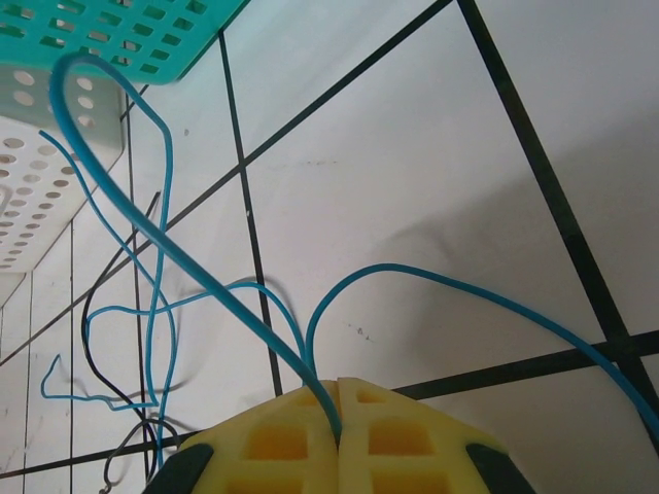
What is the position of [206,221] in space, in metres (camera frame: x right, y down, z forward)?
(-0.055, -0.013, 0.181)

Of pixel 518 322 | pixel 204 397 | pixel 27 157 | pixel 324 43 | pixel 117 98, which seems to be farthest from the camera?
pixel 117 98

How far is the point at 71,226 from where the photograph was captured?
30.3 cm

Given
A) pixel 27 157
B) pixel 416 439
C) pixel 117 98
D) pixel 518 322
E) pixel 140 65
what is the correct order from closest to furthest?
pixel 416 439, pixel 518 322, pixel 140 65, pixel 27 157, pixel 117 98

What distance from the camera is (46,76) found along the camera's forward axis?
220 millimetres

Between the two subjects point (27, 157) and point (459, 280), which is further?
point (27, 157)

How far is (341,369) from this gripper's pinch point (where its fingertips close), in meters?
0.030

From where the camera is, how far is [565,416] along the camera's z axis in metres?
0.083

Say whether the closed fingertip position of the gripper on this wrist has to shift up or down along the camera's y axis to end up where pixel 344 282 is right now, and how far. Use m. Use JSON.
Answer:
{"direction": "up", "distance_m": 0.025}

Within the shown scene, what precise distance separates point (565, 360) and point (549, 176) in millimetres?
40

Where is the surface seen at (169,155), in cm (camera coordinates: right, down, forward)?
(-8.3, -5.0, 21.1)

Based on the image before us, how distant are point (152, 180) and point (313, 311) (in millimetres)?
140

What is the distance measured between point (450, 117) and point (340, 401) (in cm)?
7.8

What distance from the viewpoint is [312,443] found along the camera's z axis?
2.54 inches

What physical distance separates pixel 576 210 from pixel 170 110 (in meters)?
0.203

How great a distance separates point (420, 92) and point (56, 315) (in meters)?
0.314

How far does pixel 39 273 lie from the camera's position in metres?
0.345

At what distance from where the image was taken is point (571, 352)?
84 millimetres

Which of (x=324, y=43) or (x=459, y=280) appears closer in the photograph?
(x=459, y=280)

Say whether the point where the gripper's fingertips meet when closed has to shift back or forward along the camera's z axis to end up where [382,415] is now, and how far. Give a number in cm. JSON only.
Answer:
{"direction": "back", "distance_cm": 2.1}

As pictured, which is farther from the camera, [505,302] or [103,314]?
[103,314]

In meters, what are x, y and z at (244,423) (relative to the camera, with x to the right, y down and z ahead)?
(-0.015, 0.030, 0.070)

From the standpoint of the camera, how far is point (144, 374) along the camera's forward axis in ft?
0.665

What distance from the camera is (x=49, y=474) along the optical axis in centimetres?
27.2

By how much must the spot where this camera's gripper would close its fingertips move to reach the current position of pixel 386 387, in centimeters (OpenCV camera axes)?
(1.4, 0.3, 1.9)

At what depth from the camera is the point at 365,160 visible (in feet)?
0.414
